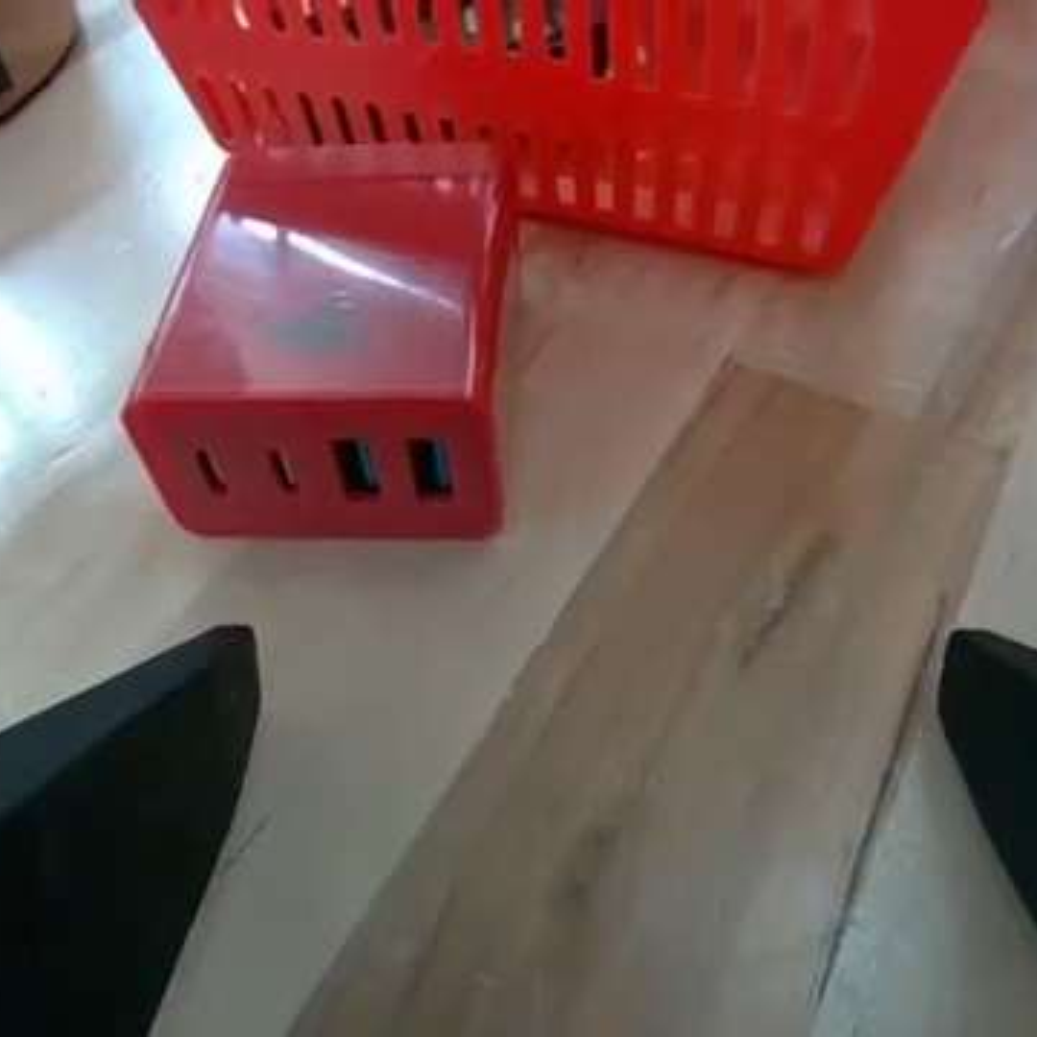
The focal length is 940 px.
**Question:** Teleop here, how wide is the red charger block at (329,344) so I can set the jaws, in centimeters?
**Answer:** My estimate is 4.1 centimeters.

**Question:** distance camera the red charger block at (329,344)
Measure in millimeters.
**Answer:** 108 millimeters.

